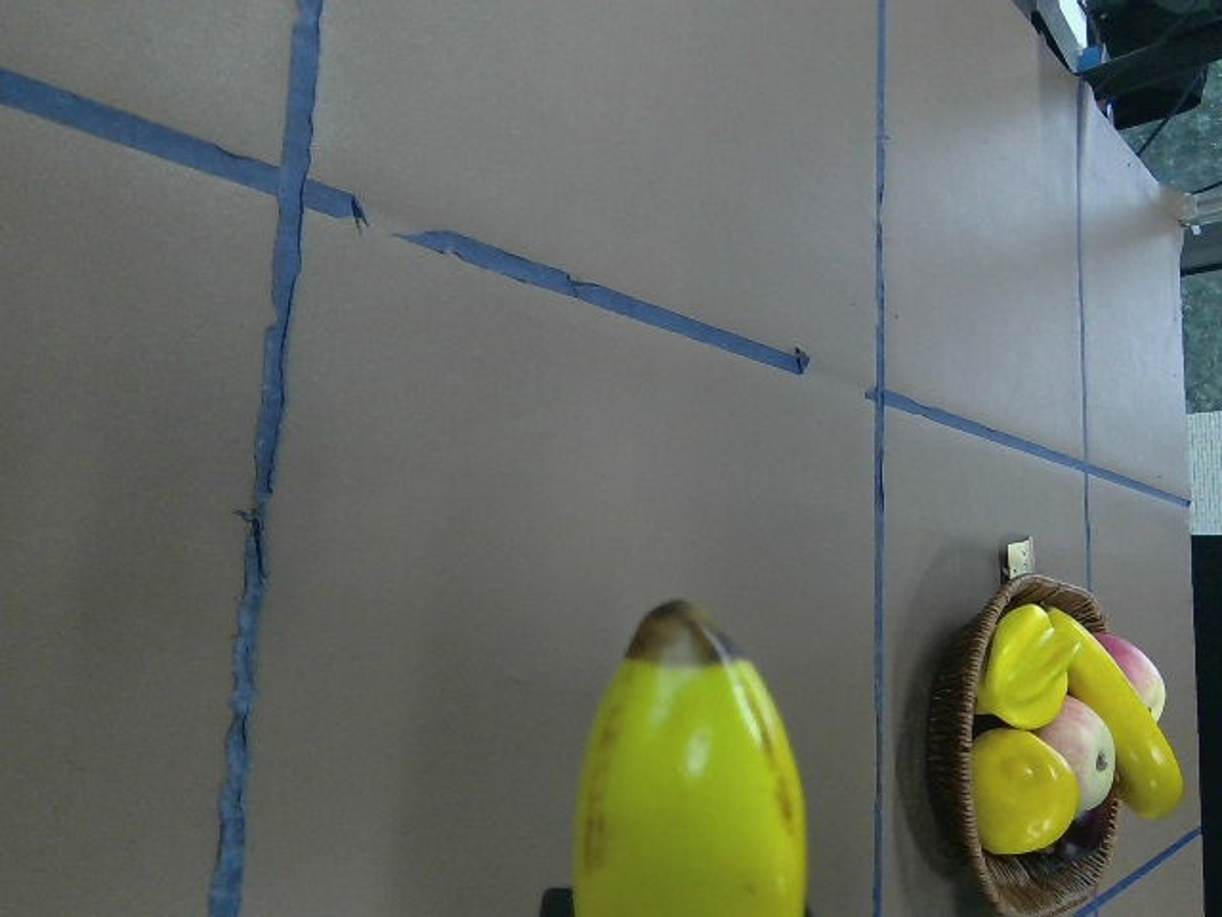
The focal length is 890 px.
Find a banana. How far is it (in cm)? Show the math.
Pixel: (690, 803)
Opposite edges: (585, 759), (793, 759)
Size in the image = 793 − 585 = 208 px
Actual size ≈ 3.1 cm
Depth = focal length × actual size ÷ size in the image = 890 × 3.1 ÷ 208 = 13.3 cm
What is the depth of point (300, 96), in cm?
29.9
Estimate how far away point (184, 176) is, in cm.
27.0
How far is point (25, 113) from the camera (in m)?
0.241
